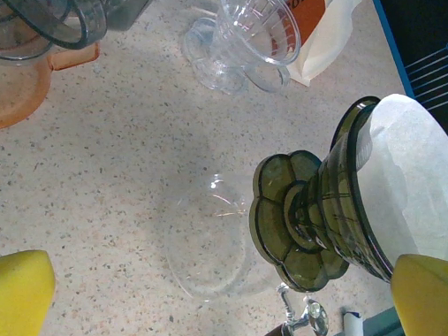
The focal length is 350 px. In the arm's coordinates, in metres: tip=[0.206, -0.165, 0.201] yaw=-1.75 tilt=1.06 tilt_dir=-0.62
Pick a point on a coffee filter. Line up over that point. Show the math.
Coffee filter: pixel (420, 164)
Spot straight below the gripper: (51, 290)
Gap right in the picture ≈ 0.137 m
Gap up in the picture ≈ 0.064 m
Picture right, in the arm's axes = (cos(yaw), sin(yaw)) = (cos(-1.75), sin(-1.75)) = (-0.178, -0.984)
Picture up, in the arm's axes = (-sin(yaw), cos(yaw)) = (0.984, -0.178)
Move = gap right * picture right + gap up * picture up = 0.137 * (-0.178, -0.984) + 0.064 * (0.984, -0.178) = (0.039, -0.146) m
New position = tip + move = (0.206, -0.165) + (0.039, -0.146) = (0.245, -0.311) m
Length of the move = sqrt(0.039^2 + (-0.146)^2) = 0.151 m
Already lined up (within 0.02 m)? 0.151 >= 0.02, so no
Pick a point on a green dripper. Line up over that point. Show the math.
Green dripper: pixel (314, 217)
Spot straight below the gripper: (51, 290)
Gap right in the picture ≈ 0.102 m
Gap up in the picture ≈ 0.039 m
Picture right, in the arm's axes = (cos(yaw), sin(yaw)) = (cos(-1.75), sin(-1.75)) = (-0.178, -0.984)
Picture up, in the arm's axes = (-sin(yaw), cos(yaw)) = (0.984, -0.178)
Move = gap right * picture right + gap up * picture up = 0.102 * (-0.178, -0.984) + 0.039 * (0.984, -0.178) = (0.020, -0.107) m
New position = tip + move = (0.206, -0.165) + (0.020, -0.107) = (0.226, -0.272) m
Length of the move = sqrt(0.020^2 + (-0.107)^2) = 0.109 m
Already lined up (within 0.02 m)? 0.109 >= 0.02, so no
